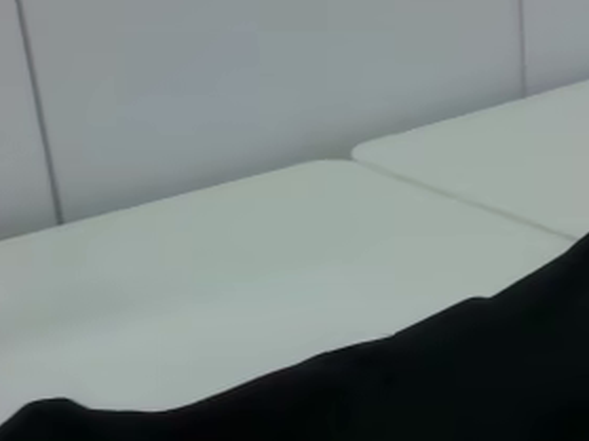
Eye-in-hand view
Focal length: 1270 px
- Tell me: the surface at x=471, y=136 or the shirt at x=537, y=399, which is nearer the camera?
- I'd say the shirt at x=537, y=399.
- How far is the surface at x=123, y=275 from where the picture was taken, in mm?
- About 753 mm from the camera.
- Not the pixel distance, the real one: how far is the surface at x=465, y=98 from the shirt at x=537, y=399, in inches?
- The distance is about 19.9 in.
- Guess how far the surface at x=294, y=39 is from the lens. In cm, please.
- That's 92.9 cm.
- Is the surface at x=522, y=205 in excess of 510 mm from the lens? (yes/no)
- yes
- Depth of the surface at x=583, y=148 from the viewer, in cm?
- The surface at x=583, y=148 sits about 87.5 cm away.
